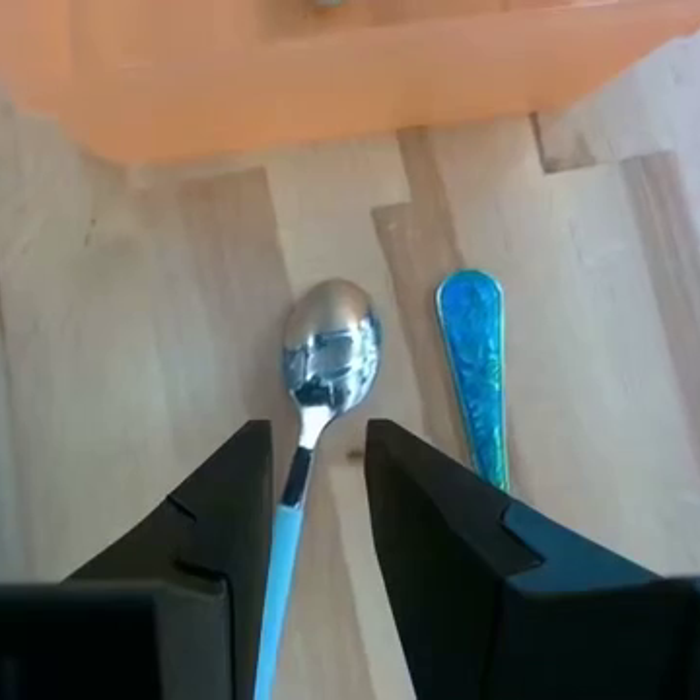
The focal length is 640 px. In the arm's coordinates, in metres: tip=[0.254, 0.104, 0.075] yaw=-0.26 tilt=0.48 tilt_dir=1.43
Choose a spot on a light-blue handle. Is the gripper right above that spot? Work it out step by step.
Light-blue handle: at (286, 527)
Where the gripper would land: (326, 440)
Error right in the image ≈ -0.012 m
Error up in the image ≈ -0.025 m
Image right, in the arm's axes = (cos(yaw), sin(yaw)) = (cos(-0.26), sin(-0.26)) = (0.966, -0.257)
Image up, in the arm's axes = (-sin(yaw), cos(yaw)) = (0.257, 0.966)
Move = error right × image right + error up × image up = -0.012 × (0.966, -0.257) + (-0.025) × (0.257, 0.966) = (-0.018, -0.021) m
Target = tip + move = (0.254, 0.104) + (-0.018, -0.021) = (0.236, 0.083) m
Length of the move = √((-0.018)² + (-0.021)²) = 0.028 m
Lined up (within 0.02 m)? 0.028 ≥ 0.02, so no
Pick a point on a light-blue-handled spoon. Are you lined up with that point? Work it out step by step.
Light-blue-handled spoon: at (335, 337)
Where the gripper would land: (326, 440)
Error right in the image ≈ 0.002 m
Error up in the image ≈ 0.031 m
Image right, in the arm's axes = (cos(yaw), sin(yaw)) = (cos(-0.26), sin(-0.26)) = (0.966, -0.257)
Image up, in the arm's axes = (-sin(yaw), cos(yaw)) = (0.257, 0.966)
Move = error right × image right + error up × image up = 0.002 × (0.966, -0.257) + 0.031 × (0.257, 0.966) = (0.010, 0.029) m
Target = tip + move = (0.254, 0.104) + (0.010, 0.029) = (0.264, 0.133) m
Length of the move = √(0.010² + 0.029²) = 0.031 m
Lined up (within 0.02 m)? 0.031 ≥ 0.02, so no
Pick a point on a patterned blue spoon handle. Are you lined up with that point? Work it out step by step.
Patterned blue spoon handle: at (467, 298)
Where the gripper would land: (326, 440)
Error right in the image ≈ 0.044 m
Error up in the image ≈ 0.043 m
Image right, in the arm's axes = (cos(yaw), sin(yaw)) = (cos(-0.26), sin(-0.26)) = (0.966, -0.257)
Image up, in the arm's axes = (-sin(yaw), cos(yaw)) = (0.257, 0.966)
Move = error right × image right + error up × image up = 0.044 × (0.966, -0.257) + 0.043 × (0.257, 0.966) = (0.054, 0.030) m
Target = tip + move = (0.254, 0.104) + (0.054, 0.030) = (0.308, 0.134) m
Length of the move = √(0.054² + 0.030²) = 0.062 m
Lined up (within 0.02 m)? 0.062 ≥ 0.02, so no
